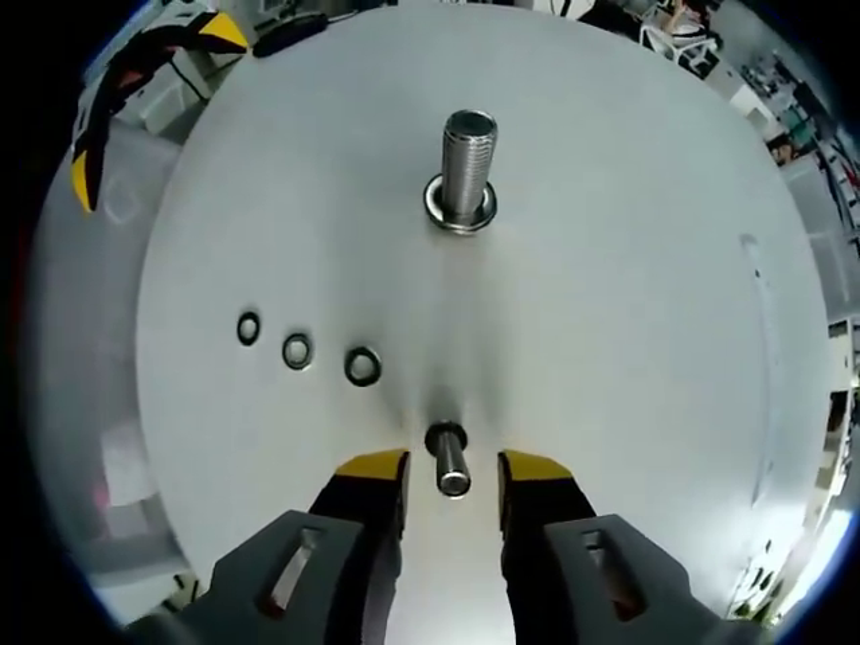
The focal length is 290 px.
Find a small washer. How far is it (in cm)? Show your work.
Position in the image: (359, 352)
Endpoints: (362, 347), (362, 386)
Size in pixels = 386 - 347 = 39 px
True size ~ 1.9 cm
Depth = focal length * true size / size in pixels = 290 * 1.9 / 39 = 14.1 cm
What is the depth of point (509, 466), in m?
0.088
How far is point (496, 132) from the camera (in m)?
0.080
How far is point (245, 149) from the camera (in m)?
0.159
